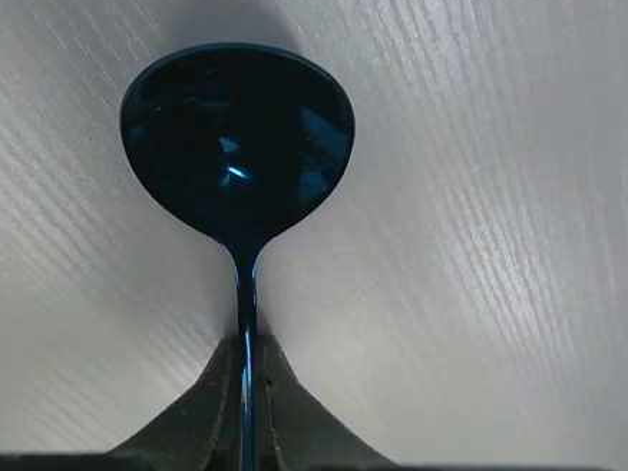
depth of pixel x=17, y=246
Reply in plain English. About 0.116 m.
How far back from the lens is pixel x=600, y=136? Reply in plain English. That's 0.124 m.
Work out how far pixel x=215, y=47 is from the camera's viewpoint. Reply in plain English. It's 0.097 m away.
